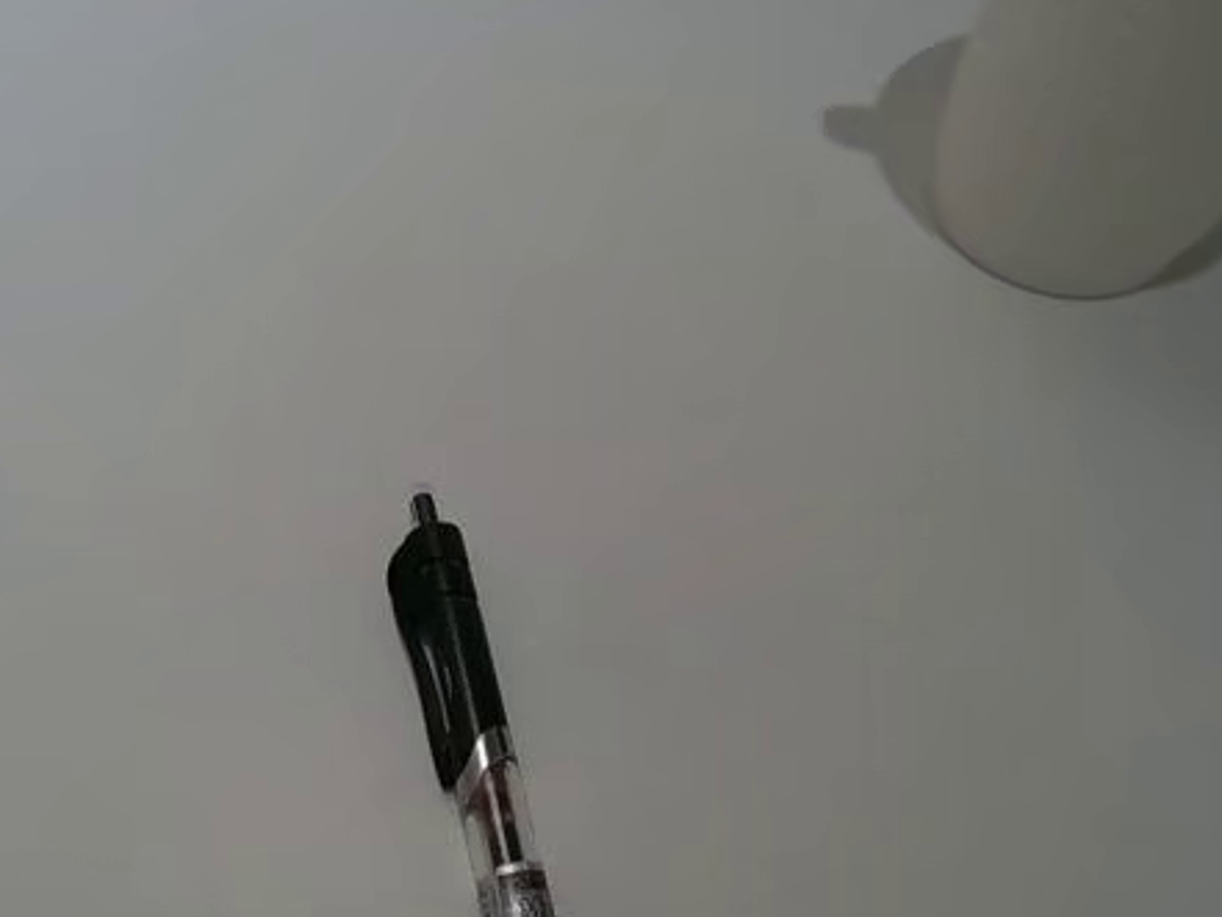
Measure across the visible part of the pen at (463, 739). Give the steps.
Actual size ~ 1.4 cm
Edge pixels: (430, 748), (508, 728)
Size in the image = sqrt((508 - 430)**2 + (748 - 728)**2) = 81 px
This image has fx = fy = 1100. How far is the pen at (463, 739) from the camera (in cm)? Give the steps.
Distance from the camera = focal length * actual size / size in the image = 1100 * 1.4 / 81 = 19.0 cm
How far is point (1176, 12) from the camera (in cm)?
18.8
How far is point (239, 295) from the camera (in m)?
0.235
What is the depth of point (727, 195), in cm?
25.6
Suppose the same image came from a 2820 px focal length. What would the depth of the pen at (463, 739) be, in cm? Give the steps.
Distance from the camera = focal length * actual size / size in the image = 2820 * 1.4 / 81 = 48.7 cm
